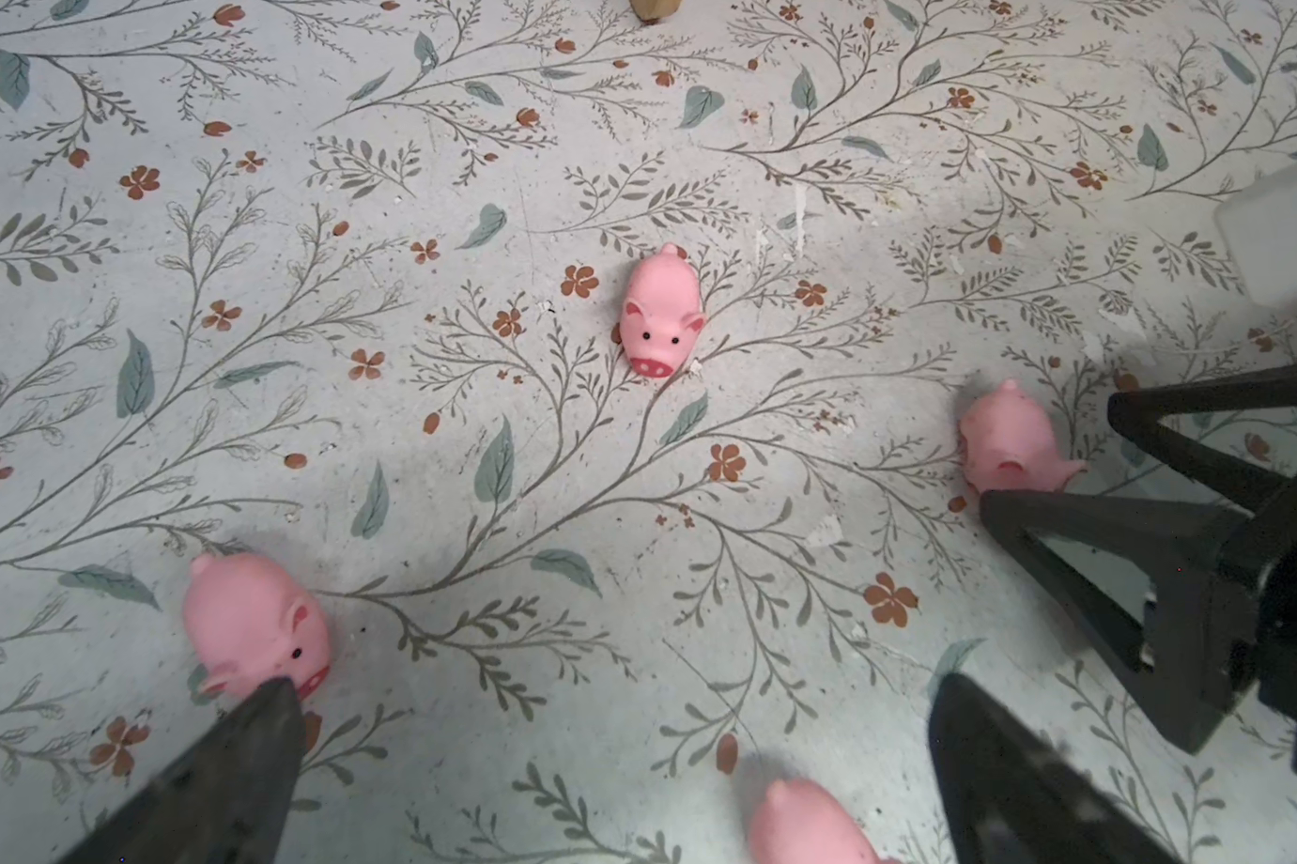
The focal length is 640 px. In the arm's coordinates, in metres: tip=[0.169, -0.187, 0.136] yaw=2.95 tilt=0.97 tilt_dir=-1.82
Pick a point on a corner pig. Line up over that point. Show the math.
Corner pig: at (660, 314)
Going straight down, the gripper lands at: (574, 721)
Offset right in the image ~ 0.029 m
Offset up in the image ~ 0.130 m
Image right, in the arm's axes = (cos(yaw), sin(yaw)) = (cos(2.95), sin(2.95)) = (-0.982, 0.190)
Image up, in the arm's axes = (-sin(yaw), cos(yaw)) = (-0.190, -0.982)
Move = offset right * image right + offset up * image up = 0.029 * (-0.982, 0.190) + 0.130 * (-0.190, -0.982) = (-0.053, -0.122) m
Goal = tip + move = (0.169, -0.187) + (-0.053, -0.122) = (0.116, -0.309) m
Length of the move = sqrt((-0.053)**2 + (-0.122)**2) = 0.133 m
Lined up to begin with (within 0.02 m)? 0.133 >= 0.02, so no
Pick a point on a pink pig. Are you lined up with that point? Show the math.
Pink pig: at (254, 619)
Going straight down, the gripper lands at: (574, 721)
Offset right in the image ~ -0.097 m
Offset up in the image ~ 0.025 m
Image right, in the arm's axes = (cos(yaw), sin(yaw)) = (cos(2.95), sin(2.95)) = (-0.982, 0.190)
Image up, in the arm's axes = (-sin(yaw), cos(yaw)) = (-0.190, -0.982)
Move = offset right * image right + offset up * image up = -0.097 * (-0.982, 0.190) + 0.025 * (-0.190, -0.982) = (0.091, -0.043) m
Goal = tip + move = (0.169, -0.187) + (0.091, -0.043) = (0.260, -0.230) m
Length of the move = sqrt(0.091**2 + (-0.043)**2) = 0.101 m
Lined up (within 0.02 m)? 0.101 >= 0.02, so no
